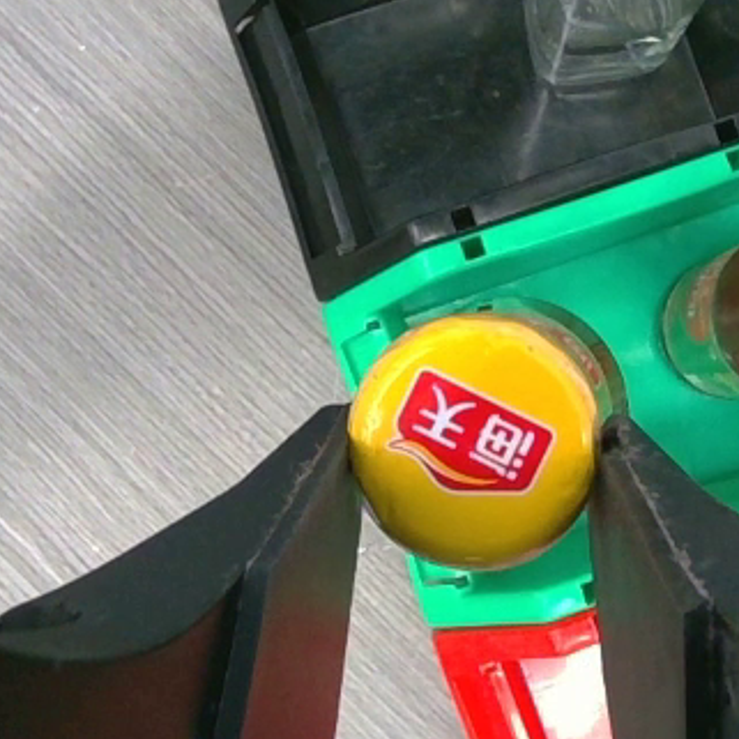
I'm curious how wide the round yellow plastic bottle cap at pixel [470, 427] is. Reply in plain English.
About 3.1 cm, judging by the image.
Find the depth of the round yellow plastic bottle cap at pixel [470, 427]. Reply in plain English.
It's roughly 12.6 cm from the lens.
